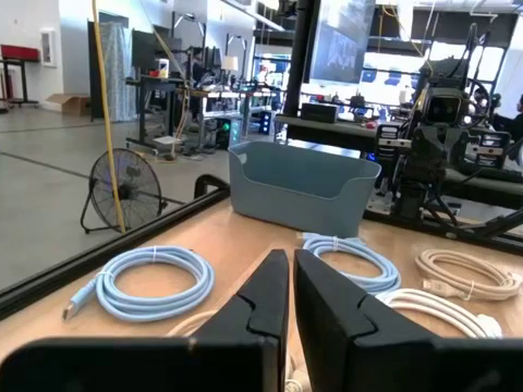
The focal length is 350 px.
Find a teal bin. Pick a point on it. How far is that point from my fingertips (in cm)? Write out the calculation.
Where the fingertips would meet: pixel (288, 261), depth ≈ 11.0 cm
Teal bin: pixel (272, 188), depth ≈ 61.5 cm
Ahead = object depth - fingertip depth = 61.5 - 11.0 = 50.5 cm
Right of the fingertips ≈ 2.0 cm
Down from the fingertips ≈ -3.8 cm
Total distance = √(ahead² + right² + down²) = √(50.5² + 2.0² + (-3.8)²) = 50.7 cm
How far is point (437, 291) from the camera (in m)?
0.475
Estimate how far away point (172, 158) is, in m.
4.372
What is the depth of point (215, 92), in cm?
489.2
